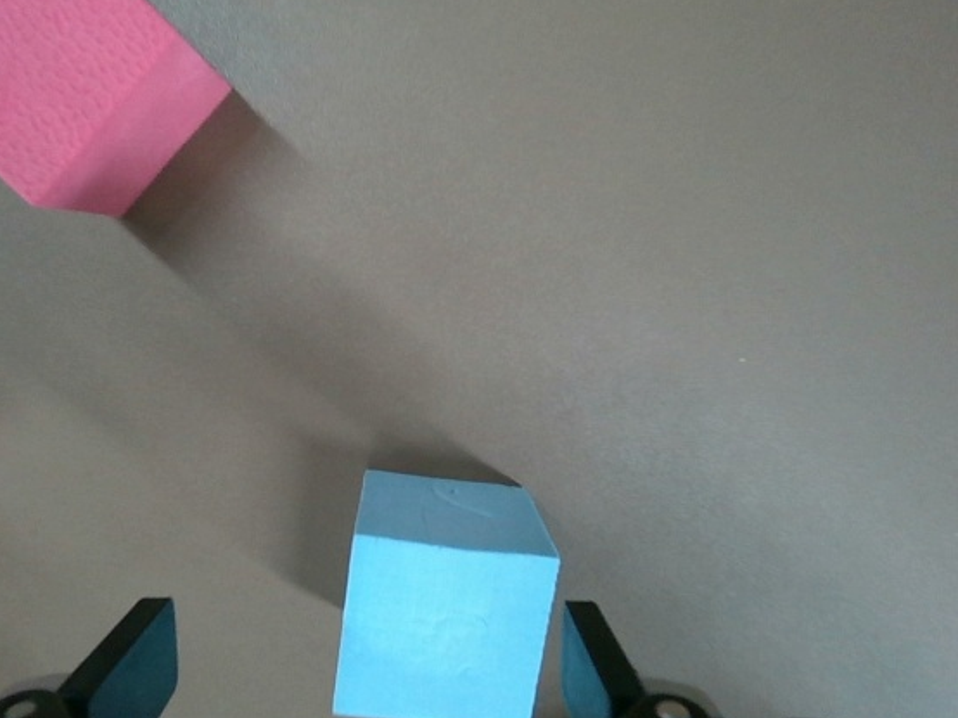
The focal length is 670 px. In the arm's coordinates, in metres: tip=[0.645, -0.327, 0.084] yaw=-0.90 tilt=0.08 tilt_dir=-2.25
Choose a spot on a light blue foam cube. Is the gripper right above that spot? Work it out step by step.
Light blue foam cube: at (447, 599)
Where the gripper would land: (372, 584)
Error right in the image ~ 0.021 m
Error up in the image ~ -0.005 m
Image right, in the arm's axes = (cos(yaw), sin(yaw)) = (cos(-0.90), sin(-0.90)) = (0.622, -0.783)
Image up, in the arm's axes = (-sin(yaw), cos(yaw)) = (0.783, 0.622)
Move = error right * image right + error up * image up = 0.021 * (0.622, -0.783) + (-0.005) * (0.783, 0.622) = (0.009, -0.020) m
Goal = tip + move = (0.645, -0.327) + (0.009, -0.020) = (0.654, -0.347) m
Length of the move = sqrt(0.009**2 + (-0.020)**2) = 0.022 m
Lined up (within 0.02 m)? 0.022 >= 0.02, so no
